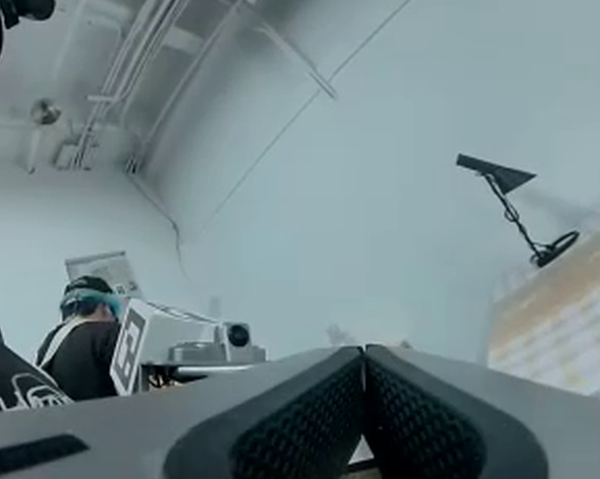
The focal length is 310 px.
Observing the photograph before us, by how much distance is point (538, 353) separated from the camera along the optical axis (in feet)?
1.619

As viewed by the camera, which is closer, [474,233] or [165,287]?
[474,233]

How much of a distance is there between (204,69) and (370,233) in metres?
1.668

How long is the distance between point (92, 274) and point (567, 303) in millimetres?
2351

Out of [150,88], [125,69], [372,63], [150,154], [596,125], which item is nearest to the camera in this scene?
[596,125]

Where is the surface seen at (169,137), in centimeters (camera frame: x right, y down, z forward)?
(-105.4, -77.4, 237.5)

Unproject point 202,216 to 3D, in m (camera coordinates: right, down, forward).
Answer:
(-0.706, -0.155, 2.273)

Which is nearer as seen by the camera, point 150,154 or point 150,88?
point 150,88

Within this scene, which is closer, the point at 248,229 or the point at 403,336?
the point at 403,336

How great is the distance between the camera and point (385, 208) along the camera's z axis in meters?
1.502

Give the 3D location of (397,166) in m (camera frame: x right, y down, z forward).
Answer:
(0.466, -0.348, 1.430)

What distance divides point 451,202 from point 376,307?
26.62 inches

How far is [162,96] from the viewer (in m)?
2.193

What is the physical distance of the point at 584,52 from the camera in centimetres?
83.6

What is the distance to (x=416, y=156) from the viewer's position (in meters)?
1.369

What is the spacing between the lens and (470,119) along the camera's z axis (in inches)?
46.94

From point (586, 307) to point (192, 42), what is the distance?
2503 millimetres

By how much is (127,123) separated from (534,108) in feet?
8.541

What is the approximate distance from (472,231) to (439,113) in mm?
576

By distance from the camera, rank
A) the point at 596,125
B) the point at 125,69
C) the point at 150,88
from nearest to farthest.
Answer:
the point at 596,125, the point at 125,69, the point at 150,88

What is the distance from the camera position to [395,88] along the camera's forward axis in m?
1.366

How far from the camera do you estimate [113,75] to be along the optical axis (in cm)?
175.7

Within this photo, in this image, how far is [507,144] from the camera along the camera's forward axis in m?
1.119
